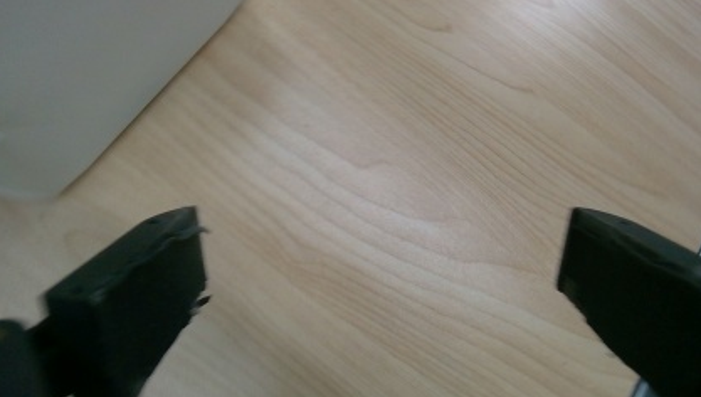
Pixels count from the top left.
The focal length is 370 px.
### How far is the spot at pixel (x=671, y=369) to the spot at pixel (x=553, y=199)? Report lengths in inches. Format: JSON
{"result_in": 7.0}

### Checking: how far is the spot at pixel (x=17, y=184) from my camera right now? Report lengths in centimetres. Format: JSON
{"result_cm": 14.7}

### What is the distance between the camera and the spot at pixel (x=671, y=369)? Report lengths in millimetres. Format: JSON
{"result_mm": 61}

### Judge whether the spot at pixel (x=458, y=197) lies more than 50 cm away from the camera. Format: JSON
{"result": false}

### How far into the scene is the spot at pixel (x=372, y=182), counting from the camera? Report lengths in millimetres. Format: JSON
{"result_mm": 204}

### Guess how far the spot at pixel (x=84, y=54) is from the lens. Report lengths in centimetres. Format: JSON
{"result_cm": 13.1}

